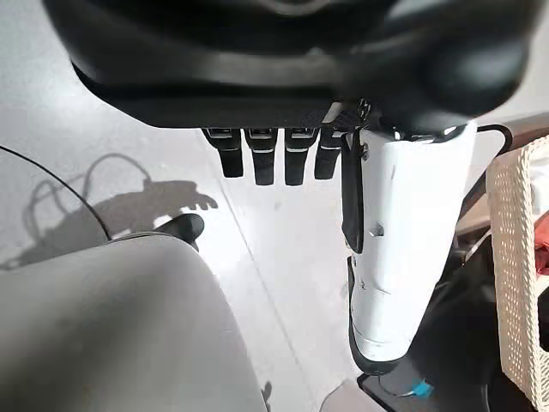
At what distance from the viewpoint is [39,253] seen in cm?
47.1

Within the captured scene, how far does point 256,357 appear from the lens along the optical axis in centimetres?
64.1

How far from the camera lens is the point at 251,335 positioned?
2.074 feet

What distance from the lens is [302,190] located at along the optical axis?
0.67 m
